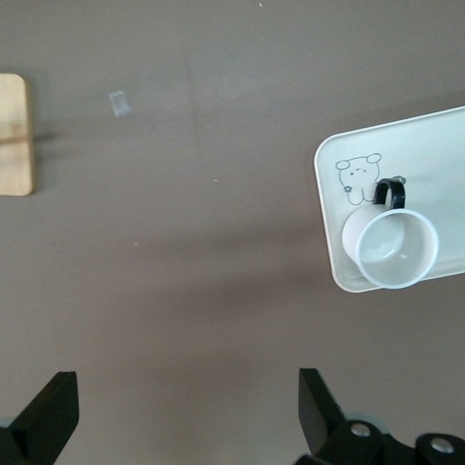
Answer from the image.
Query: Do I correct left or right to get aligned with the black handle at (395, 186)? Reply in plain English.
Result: Aligning the TCP with the black handle at (395, 186) requires a shift to the right.
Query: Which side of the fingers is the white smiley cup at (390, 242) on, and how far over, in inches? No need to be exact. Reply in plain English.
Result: The side-to-side move that centers the gripper on the white smiley cup at (390, 242) is 10 in to the right.
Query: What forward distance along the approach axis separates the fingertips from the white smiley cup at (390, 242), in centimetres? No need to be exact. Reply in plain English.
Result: The remaining forward travel before the fingers are even with the white smiley cup at (390, 242) is 35 cm.
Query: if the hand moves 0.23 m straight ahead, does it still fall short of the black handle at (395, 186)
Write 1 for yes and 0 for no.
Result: 1
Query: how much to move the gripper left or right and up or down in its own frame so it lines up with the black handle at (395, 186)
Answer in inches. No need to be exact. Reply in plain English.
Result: Aligning the claw with the black handle at (395, 186) in the gripper's frame takes 9 in to the right and 4 in up.
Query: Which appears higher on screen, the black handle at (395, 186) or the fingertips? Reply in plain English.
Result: The black handle at (395, 186) is higher in the image.
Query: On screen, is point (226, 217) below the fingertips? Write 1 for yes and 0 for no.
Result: 0.
